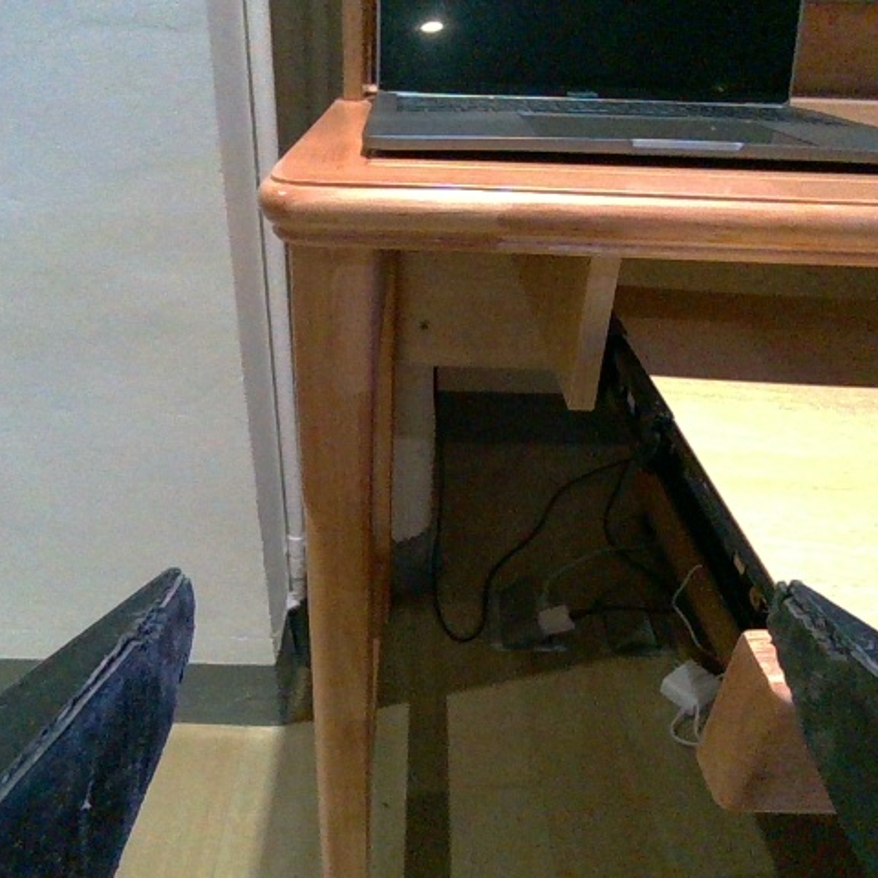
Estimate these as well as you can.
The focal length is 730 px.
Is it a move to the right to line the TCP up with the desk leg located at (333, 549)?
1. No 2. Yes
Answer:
1
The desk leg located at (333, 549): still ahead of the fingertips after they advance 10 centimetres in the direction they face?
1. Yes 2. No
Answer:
1
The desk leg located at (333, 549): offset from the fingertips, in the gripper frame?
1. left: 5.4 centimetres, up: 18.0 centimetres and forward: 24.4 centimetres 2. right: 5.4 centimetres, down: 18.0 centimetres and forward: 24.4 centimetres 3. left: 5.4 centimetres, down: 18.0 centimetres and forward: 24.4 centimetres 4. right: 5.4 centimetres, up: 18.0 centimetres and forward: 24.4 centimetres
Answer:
3
